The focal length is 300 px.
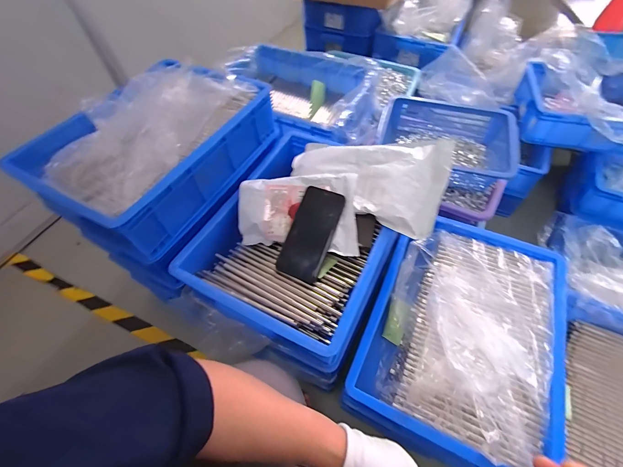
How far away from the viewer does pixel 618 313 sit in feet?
1.944

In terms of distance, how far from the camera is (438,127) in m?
0.925

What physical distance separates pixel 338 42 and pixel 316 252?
1.102 m

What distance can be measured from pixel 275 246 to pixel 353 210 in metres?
0.156

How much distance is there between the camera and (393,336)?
0.592m

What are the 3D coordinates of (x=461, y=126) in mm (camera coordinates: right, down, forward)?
(488, -349, 962)

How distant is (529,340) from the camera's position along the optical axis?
1.632 feet

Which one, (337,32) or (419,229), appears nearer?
(419,229)

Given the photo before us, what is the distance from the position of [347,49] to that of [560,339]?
1.225 metres

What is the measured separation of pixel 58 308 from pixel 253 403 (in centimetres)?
97.4

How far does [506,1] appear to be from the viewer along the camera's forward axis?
1.203 meters

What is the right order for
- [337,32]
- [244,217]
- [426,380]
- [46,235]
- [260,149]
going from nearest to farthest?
1. [426,380]
2. [244,217]
3. [260,149]
4. [46,235]
5. [337,32]

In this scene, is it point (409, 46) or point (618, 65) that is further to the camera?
point (409, 46)

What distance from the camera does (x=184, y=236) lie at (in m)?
0.524

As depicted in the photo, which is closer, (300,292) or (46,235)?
(300,292)

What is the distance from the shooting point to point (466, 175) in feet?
2.346

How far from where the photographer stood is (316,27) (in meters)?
1.201

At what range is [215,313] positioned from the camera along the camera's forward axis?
0.550 m

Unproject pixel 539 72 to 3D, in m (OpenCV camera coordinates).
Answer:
(0.731, -0.517, 0.949)

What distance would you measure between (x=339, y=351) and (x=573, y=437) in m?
0.473

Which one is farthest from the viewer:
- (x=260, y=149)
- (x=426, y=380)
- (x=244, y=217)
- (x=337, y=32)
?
(x=337, y=32)

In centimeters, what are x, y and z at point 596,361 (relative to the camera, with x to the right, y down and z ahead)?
(58.4, 26.2, 60.6)

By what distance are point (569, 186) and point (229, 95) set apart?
1.108m
